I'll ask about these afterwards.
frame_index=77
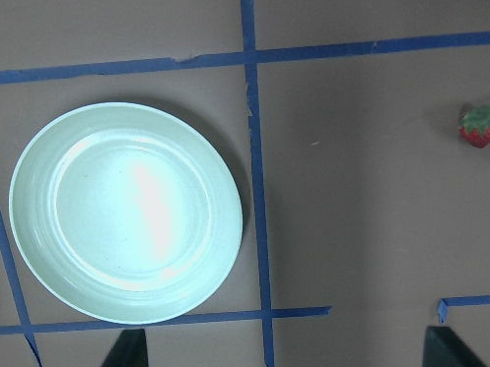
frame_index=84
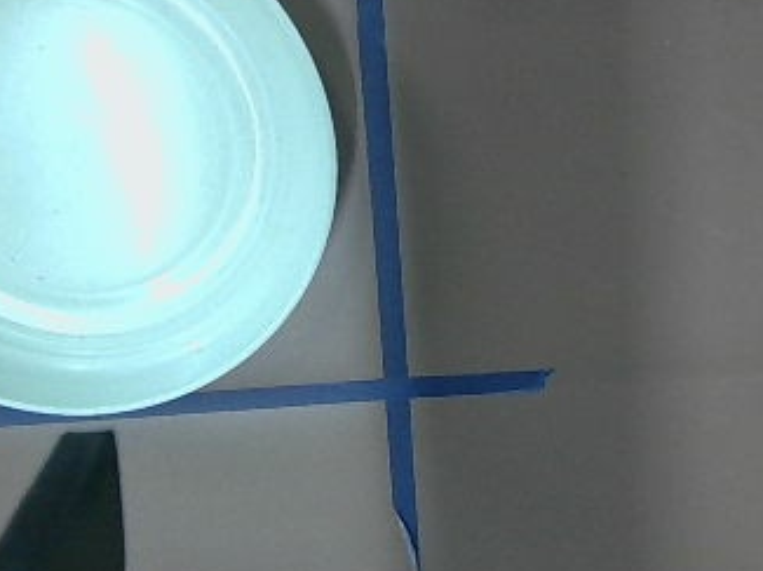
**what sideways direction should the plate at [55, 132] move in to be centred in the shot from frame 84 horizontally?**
Right

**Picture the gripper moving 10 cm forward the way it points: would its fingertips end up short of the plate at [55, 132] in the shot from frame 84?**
Yes

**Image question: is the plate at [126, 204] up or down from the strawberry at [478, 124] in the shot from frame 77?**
Down

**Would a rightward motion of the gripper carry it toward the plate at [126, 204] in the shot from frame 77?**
No

